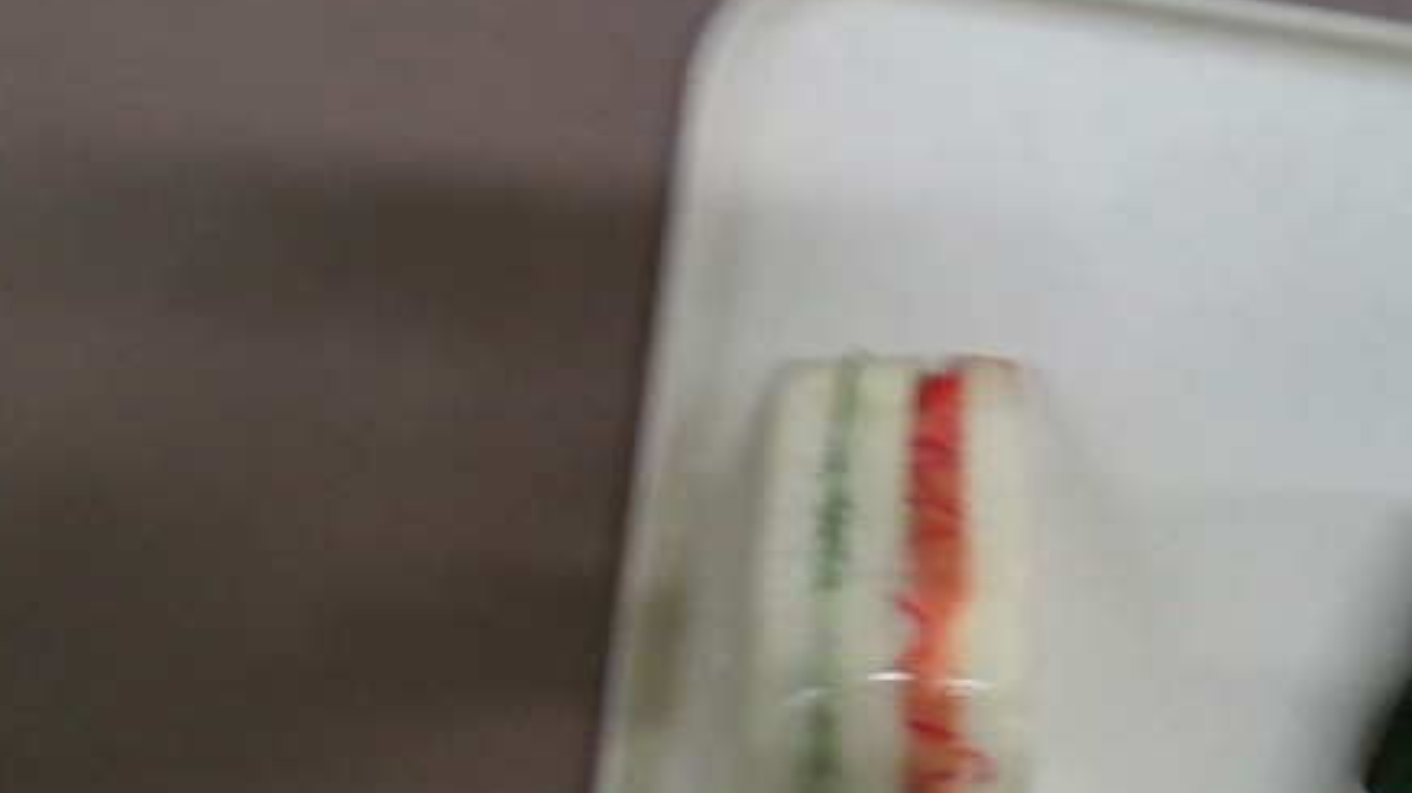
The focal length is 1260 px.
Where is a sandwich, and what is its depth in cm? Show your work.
Position in the image: (892, 687)
Edges: (735, 757), (1026, 774)
Size in the image = √((1026 - 735)² + (774 - 757)²) = 291 px
Real size ≈ 4.7 cm
Distance = focal length · real size / size in the image = 1260 · 4.7 / 291 = 20.4 cm
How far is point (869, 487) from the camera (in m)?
0.219
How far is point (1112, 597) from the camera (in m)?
0.278
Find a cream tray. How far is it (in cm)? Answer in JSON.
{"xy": [1245, 263], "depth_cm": 26.1}
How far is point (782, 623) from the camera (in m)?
0.207
